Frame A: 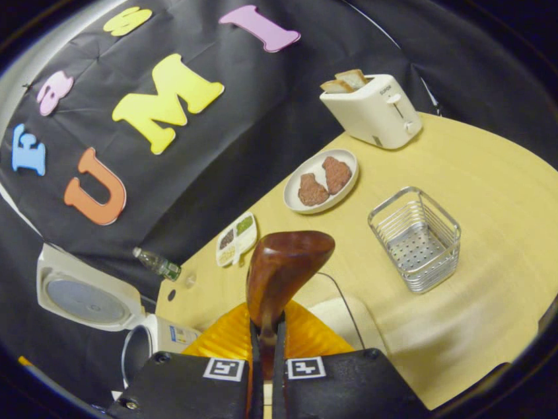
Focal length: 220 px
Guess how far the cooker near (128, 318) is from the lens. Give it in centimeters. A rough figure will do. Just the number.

30

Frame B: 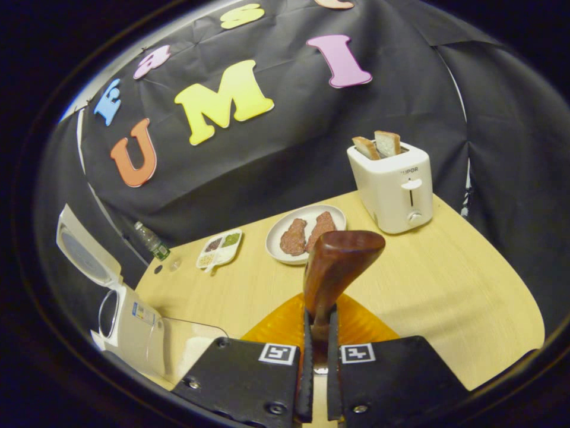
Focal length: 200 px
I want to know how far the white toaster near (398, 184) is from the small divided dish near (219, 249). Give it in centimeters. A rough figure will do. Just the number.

51

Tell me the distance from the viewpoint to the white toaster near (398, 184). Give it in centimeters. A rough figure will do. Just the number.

27

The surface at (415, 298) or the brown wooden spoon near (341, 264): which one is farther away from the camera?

surface at (415, 298)

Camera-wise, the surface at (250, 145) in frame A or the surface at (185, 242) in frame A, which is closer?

surface at (250, 145) in frame A

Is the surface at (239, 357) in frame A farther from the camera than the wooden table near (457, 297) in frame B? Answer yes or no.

No

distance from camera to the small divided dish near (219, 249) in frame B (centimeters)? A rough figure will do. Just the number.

56

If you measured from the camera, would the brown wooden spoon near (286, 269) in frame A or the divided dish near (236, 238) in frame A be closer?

brown wooden spoon

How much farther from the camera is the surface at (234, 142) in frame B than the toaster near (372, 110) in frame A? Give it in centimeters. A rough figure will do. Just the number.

31

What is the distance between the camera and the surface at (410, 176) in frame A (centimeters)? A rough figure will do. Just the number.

34

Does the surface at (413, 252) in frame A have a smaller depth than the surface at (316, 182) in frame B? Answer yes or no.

Yes

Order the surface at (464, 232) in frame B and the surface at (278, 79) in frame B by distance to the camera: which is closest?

surface at (464, 232) in frame B

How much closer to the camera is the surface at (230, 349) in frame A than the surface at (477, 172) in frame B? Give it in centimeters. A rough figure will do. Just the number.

40

